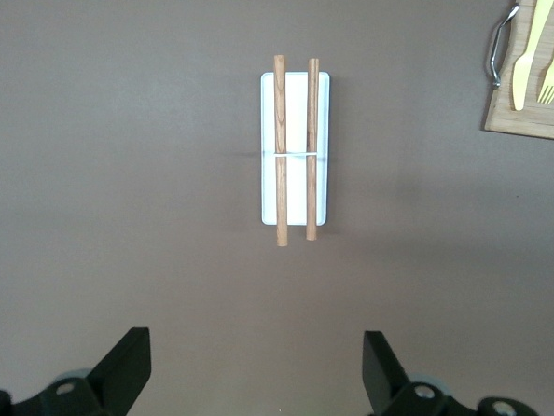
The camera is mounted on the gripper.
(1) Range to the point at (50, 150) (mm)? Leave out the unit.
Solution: 616
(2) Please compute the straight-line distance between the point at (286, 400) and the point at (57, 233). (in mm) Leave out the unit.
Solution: 521
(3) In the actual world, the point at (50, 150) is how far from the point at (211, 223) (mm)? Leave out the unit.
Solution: 300
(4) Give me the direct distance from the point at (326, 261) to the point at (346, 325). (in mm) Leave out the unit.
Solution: 123
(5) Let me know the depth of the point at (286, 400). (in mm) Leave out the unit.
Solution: 673
